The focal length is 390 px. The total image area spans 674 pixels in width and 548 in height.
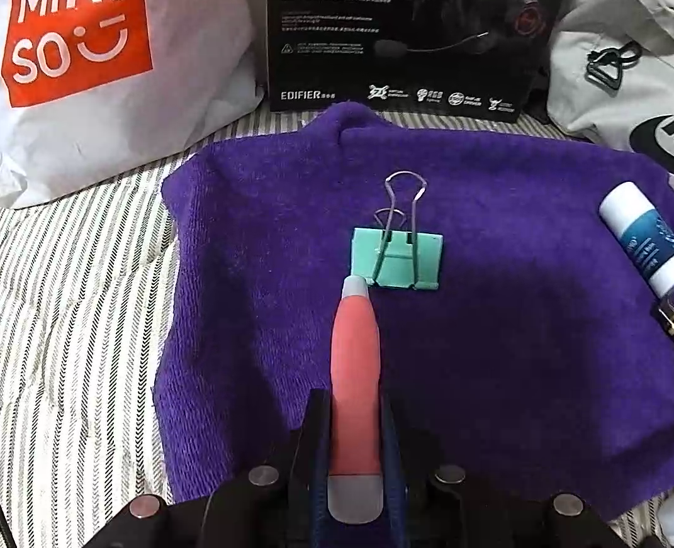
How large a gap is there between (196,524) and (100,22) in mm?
196

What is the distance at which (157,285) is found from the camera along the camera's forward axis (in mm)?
186

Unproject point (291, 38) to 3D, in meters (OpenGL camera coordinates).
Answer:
(-0.032, 0.160, -0.226)

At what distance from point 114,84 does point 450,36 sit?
219 millimetres

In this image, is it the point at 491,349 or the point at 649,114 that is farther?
the point at 649,114

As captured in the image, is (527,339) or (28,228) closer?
(527,339)

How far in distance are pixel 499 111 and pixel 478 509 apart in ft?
1.028

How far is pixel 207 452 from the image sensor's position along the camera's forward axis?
0.107 meters

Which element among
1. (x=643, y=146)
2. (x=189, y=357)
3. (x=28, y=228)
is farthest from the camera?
(x=643, y=146)

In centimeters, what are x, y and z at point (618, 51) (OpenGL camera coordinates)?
(22.7, 19.0, -21.5)

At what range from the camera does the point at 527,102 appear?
0.316m

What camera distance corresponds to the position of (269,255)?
7.33 inches

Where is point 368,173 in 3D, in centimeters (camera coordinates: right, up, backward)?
(1.7, 5.6, -21.1)

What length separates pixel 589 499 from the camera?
122 millimetres

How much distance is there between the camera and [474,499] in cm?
6.2

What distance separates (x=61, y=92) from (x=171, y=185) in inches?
3.34

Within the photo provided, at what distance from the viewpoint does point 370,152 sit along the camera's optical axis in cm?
20.6

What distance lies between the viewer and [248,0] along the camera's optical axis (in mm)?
205

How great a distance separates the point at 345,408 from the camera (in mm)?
111

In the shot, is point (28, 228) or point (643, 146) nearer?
point (28, 228)

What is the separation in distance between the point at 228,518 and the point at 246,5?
0.266 meters

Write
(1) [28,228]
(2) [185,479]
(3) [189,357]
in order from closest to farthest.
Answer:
(2) [185,479] < (3) [189,357] < (1) [28,228]

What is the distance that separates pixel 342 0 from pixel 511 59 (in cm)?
13.7
